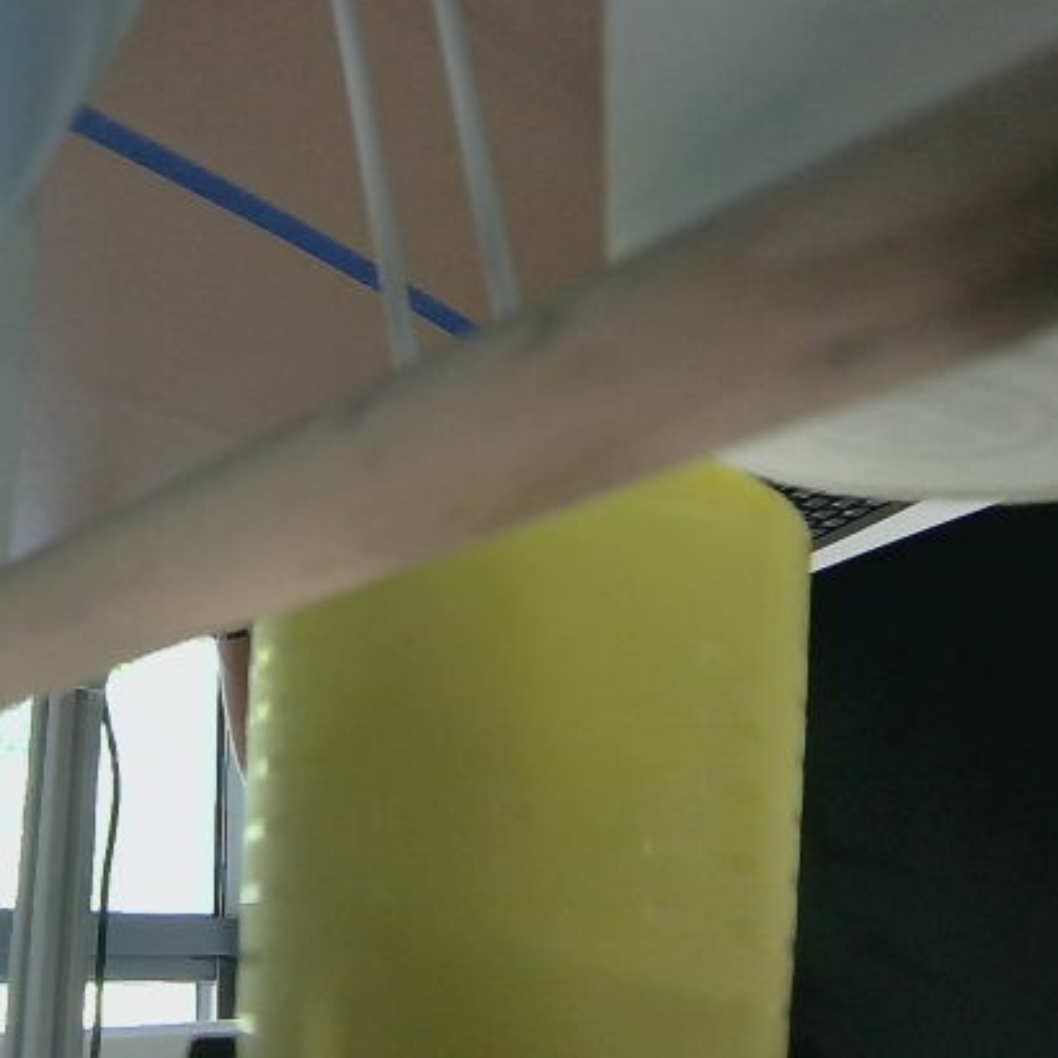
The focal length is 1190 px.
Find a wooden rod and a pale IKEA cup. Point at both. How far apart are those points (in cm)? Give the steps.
Wooden rod: at (1048, 194), depth ≈ 5.3 cm
Pale IKEA cup: at (522, 839), depth ≈ 10.7 cm
Gap in the image plane ≈ 5.1 cm
Depth gap = 10.7 − 5.3 = 5.4 cm
Straight-line distance = √(gap in the image plane² + depth gap²) = √(5.1² + 5.4²) = 7.4 cm
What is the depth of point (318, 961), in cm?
11.3
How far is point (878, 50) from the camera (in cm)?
8.7
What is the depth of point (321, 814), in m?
0.116
